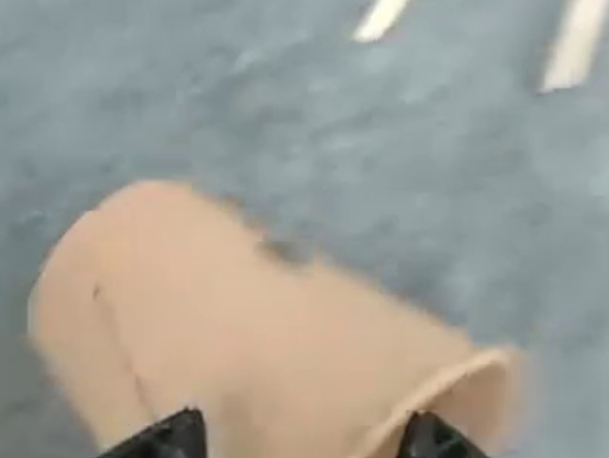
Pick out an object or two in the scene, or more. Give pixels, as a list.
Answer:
- paper cup (253, 363)

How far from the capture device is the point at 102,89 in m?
0.199

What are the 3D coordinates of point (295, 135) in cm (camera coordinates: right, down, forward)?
(-0.2, -2.3, 21.5)

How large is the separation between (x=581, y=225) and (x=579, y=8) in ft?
0.191

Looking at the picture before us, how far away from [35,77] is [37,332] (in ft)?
0.200

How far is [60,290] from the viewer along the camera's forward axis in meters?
0.200

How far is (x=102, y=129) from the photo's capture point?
0.664ft

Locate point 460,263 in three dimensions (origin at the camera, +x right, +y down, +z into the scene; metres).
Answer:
(0.043, 0.010, 0.238)

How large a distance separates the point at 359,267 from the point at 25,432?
98mm

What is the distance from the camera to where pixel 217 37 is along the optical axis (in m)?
0.202

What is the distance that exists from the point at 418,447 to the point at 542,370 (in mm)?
146

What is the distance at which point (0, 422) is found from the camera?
219mm

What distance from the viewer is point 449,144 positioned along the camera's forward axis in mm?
225

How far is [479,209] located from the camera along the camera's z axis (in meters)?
0.234

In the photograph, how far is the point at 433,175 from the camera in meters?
0.227

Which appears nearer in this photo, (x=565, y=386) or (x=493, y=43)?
(x=493, y=43)

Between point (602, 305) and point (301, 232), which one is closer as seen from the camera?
point (301, 232)

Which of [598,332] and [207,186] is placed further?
[598,332]
